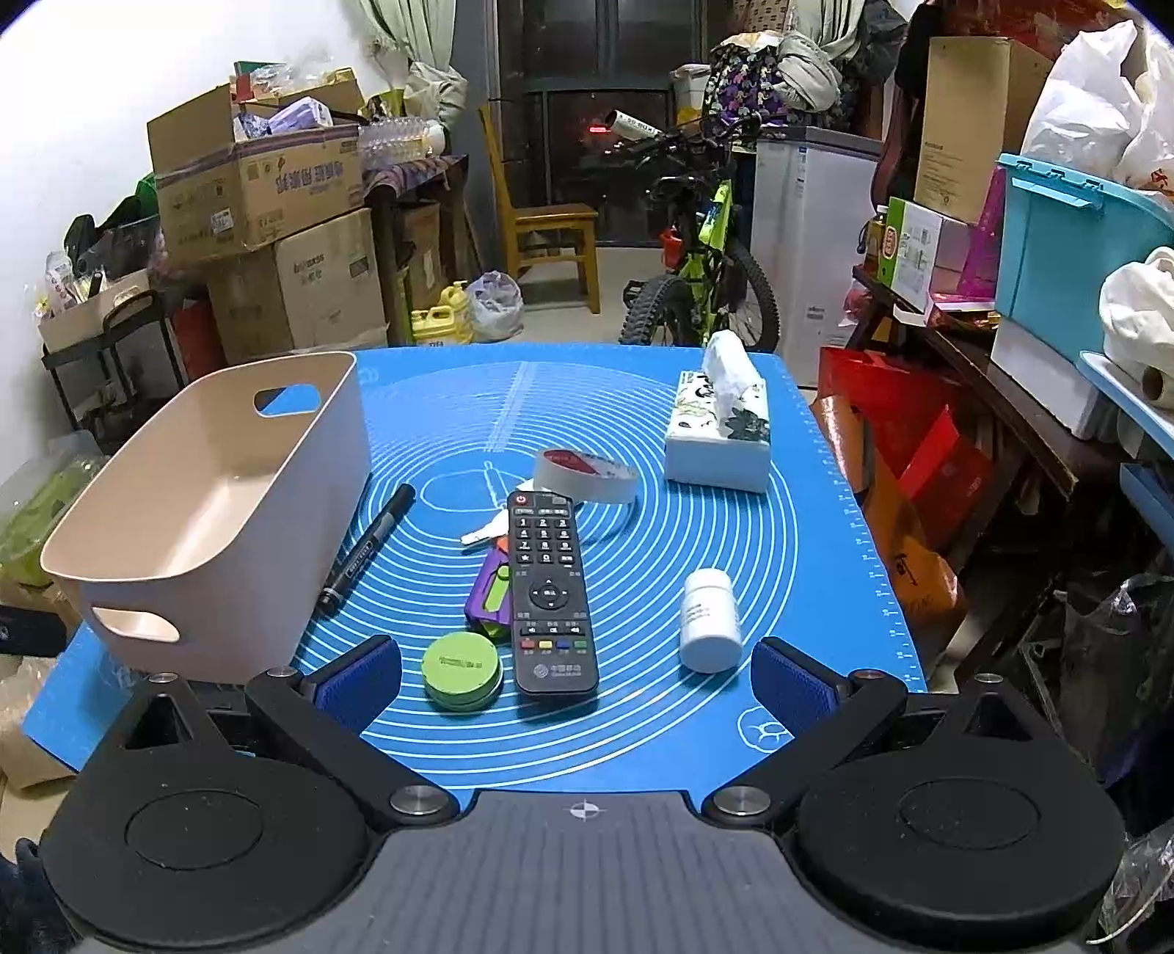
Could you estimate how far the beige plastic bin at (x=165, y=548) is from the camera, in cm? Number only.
40.3
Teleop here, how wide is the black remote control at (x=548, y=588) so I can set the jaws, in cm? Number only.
4.8
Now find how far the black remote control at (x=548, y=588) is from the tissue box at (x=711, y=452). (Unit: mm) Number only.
196
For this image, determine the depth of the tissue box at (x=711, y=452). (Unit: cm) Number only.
45.8
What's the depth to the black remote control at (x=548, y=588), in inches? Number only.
13.9
